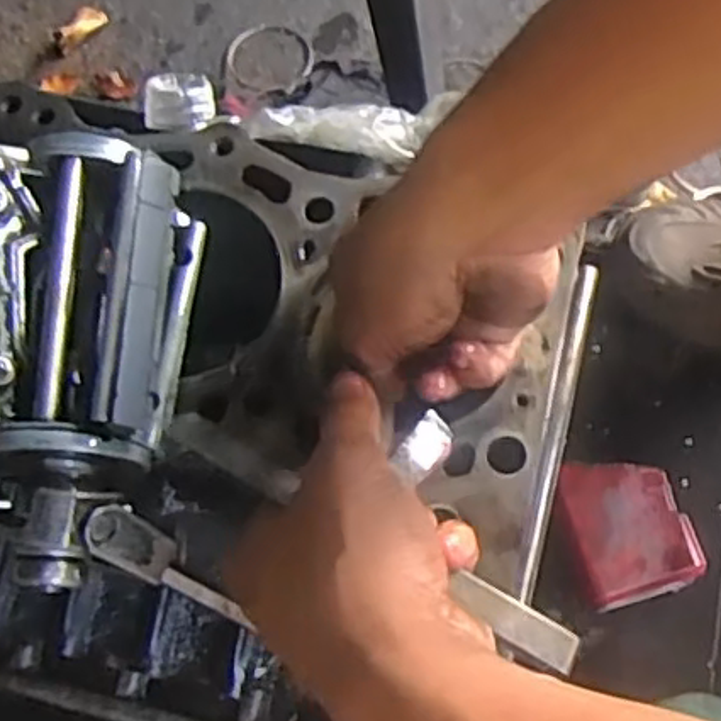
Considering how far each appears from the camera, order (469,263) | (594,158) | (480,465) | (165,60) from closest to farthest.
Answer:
(594,158) < (469,263) < (480,465) < (165,60)

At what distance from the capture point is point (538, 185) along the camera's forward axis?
0.31 m

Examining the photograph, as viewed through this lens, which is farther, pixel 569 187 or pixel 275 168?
pixel 275 168

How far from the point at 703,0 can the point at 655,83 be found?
0.084ft

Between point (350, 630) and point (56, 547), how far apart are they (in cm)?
13.4

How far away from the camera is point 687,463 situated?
3.017ft

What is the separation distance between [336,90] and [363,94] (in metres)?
0.03

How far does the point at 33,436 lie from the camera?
1.097 feet

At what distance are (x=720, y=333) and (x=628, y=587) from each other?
23.8cm

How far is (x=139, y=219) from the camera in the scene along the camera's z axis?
35.3cm

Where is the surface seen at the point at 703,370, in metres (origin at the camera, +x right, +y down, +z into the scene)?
(0.337, 0.010, 0.919)

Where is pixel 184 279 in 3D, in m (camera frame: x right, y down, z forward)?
(-0.074, -0.034, 0.404)

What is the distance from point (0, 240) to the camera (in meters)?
0.36

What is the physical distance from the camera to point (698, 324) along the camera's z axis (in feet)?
2.46

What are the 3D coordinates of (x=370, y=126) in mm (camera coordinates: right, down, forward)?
(5, -111, 455)

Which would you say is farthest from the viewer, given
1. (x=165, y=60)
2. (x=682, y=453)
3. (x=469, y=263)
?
(x=165, y=60)

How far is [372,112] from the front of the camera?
0.46 m

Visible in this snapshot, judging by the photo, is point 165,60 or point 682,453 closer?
point 682,453

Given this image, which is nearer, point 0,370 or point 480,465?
point 0,370

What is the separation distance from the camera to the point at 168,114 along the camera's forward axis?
0.88 meters

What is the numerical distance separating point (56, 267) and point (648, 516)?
0.62m

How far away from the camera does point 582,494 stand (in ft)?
2.77
